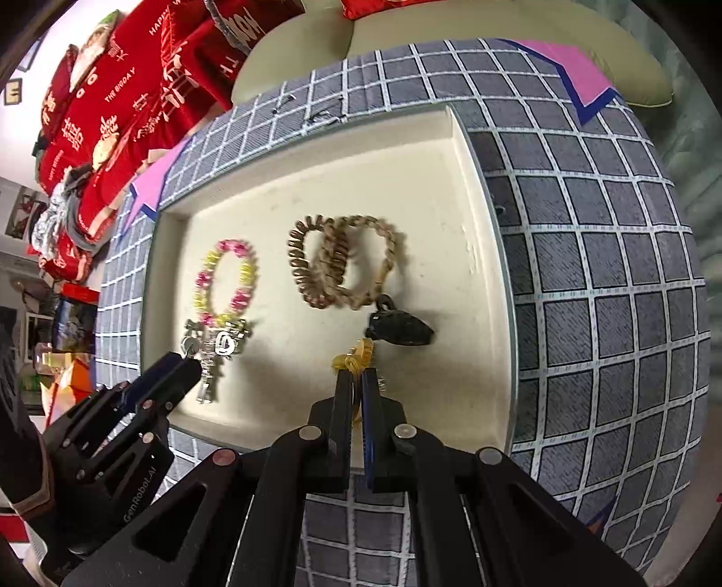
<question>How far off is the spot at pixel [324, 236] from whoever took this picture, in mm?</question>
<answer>165 mm</answer>
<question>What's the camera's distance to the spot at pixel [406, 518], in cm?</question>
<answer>13.8 cm</answer>
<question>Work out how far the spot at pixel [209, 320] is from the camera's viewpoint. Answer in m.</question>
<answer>0.200 m</answer>
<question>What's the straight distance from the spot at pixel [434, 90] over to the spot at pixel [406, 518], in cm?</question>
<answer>32.2 cm</answer>
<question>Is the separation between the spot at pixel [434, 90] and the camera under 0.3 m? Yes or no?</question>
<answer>yes</answer>
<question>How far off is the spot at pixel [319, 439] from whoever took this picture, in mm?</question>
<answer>75 mm</answer>
